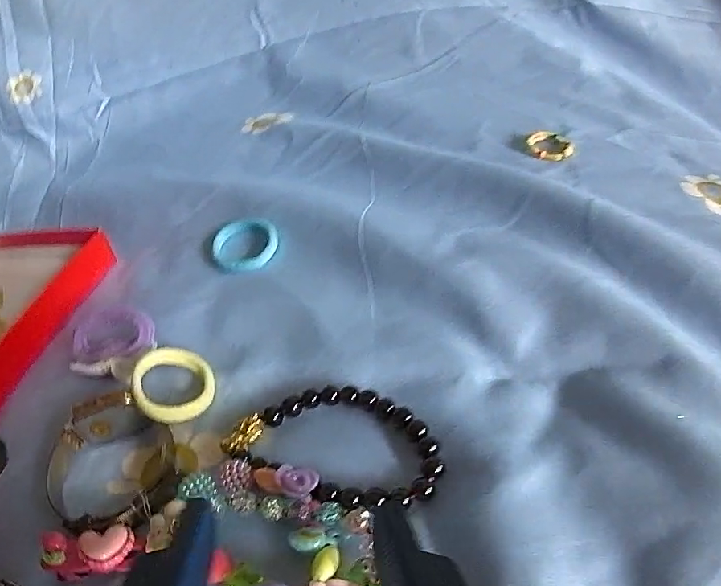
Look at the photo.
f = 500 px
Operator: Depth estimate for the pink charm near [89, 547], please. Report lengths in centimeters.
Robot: 13.3
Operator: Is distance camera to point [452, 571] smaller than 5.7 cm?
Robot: no
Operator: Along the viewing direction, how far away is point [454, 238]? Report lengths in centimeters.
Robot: 22.4
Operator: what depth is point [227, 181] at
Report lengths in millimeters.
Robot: 308
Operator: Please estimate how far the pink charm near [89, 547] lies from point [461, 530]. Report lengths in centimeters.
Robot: 12.4
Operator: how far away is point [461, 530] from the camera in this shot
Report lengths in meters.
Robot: 0.130
